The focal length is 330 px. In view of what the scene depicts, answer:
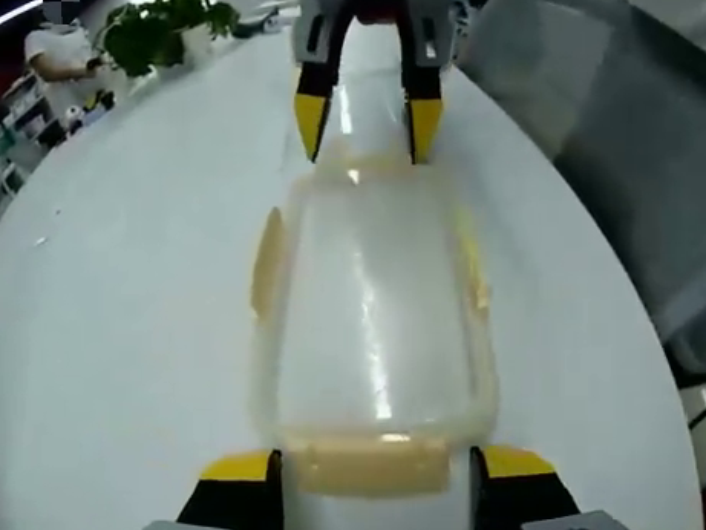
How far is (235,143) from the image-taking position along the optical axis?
0.300 metres

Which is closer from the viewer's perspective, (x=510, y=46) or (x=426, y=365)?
(x=426, y=365)

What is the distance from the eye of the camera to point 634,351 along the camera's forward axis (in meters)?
0.122

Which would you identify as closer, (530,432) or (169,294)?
(530,432)

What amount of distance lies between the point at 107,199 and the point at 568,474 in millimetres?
464

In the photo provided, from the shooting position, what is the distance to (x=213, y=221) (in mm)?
225

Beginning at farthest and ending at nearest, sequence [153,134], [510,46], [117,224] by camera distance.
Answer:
[153,134] > [510,46] > [117,224]

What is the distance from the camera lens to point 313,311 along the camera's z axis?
0.543 ft

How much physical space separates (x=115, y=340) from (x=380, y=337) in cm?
17.7

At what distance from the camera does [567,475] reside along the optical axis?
9.5 cm

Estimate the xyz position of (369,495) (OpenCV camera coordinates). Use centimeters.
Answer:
(0.5, 9.2, 10.7)

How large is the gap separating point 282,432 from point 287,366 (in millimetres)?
32

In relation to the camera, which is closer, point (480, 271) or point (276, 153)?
point (480, 271)

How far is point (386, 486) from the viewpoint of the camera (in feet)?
0.348

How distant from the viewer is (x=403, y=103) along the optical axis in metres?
0.307

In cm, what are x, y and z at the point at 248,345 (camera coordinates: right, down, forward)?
(-5.4, 4.0, 15.8)

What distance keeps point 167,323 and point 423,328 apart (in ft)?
0.493

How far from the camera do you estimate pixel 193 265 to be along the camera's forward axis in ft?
0.657

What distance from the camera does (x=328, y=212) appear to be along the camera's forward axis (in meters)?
0.211

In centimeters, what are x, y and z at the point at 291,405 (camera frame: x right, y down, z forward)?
(-2.9, 6.3, 13.6)

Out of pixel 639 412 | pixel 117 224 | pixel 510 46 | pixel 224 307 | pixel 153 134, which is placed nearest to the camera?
pixel 639 412

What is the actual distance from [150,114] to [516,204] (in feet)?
2.025

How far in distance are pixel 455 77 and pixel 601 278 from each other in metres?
0.319
